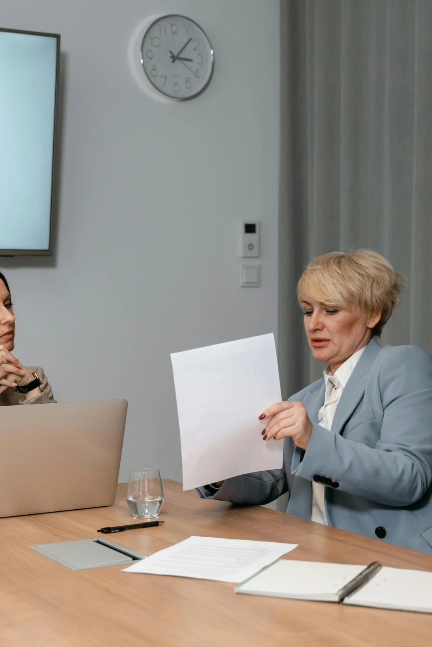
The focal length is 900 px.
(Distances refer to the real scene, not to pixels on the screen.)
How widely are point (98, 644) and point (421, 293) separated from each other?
2.42m

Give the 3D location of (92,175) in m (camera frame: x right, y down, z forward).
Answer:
(-0.49, -0.59, 3.58)

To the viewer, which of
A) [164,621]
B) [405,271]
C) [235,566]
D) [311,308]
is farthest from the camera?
[405,271]

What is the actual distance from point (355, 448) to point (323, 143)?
2217 mm

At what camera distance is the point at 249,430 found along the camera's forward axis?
1.78 metres

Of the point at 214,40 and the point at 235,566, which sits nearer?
the point at 235,566

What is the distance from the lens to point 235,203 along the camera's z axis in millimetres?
3955

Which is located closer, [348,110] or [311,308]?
[311,308]

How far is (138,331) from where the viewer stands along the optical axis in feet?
12.1

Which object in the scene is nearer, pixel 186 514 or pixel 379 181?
pixel 186 514

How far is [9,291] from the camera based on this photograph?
3.04 m

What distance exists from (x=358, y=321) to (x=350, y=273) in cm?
12

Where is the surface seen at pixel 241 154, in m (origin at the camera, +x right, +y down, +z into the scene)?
(0.11, -0.73, 3.97)

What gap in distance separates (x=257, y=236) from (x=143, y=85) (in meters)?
0.80

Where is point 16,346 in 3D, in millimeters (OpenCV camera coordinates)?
(-755, 86, 3389)

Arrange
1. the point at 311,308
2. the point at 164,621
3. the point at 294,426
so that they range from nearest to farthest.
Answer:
the point at 164,621 → the point at 294,426 → the point at 311,308

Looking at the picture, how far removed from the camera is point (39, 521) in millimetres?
1842

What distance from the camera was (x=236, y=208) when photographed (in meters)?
3.96

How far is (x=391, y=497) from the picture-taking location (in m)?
1.86

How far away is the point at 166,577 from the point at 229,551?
0.59ft

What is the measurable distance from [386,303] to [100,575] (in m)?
1.11

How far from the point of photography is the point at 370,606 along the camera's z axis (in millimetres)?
1281

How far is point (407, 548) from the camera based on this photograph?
5.91 feet
